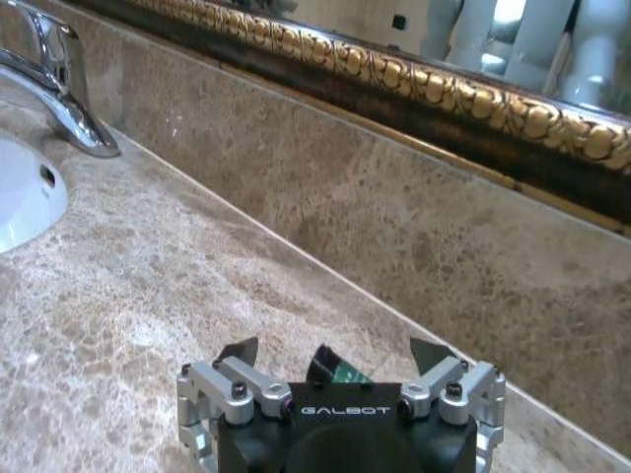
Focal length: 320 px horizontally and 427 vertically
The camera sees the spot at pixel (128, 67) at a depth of 49.4 cm.
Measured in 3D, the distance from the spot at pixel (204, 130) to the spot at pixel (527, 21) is 92.4 cm.
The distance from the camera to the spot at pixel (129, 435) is 17.2 cm.
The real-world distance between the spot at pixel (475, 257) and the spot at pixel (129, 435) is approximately 27.7 cm.
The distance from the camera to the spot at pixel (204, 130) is 43.3 cm.
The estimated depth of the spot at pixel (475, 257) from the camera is 28.7 cm.
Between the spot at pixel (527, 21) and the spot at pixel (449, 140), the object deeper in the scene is the spot at pixel (527, 21).
